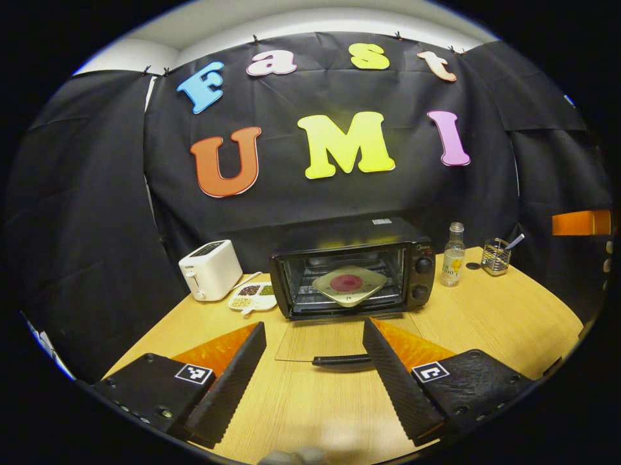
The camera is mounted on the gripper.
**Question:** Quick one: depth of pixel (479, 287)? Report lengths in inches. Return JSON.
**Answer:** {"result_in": 14.7}

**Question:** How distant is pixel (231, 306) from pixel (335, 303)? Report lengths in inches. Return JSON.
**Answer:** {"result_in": 11.0}

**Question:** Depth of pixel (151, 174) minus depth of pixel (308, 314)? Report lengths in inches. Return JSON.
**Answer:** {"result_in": 9.3}

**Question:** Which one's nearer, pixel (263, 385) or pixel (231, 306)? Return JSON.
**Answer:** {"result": "pixel (263, 385)"}

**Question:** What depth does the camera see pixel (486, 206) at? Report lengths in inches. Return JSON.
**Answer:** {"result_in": 25.4}

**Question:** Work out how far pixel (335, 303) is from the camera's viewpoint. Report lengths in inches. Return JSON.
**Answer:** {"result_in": 16.3}

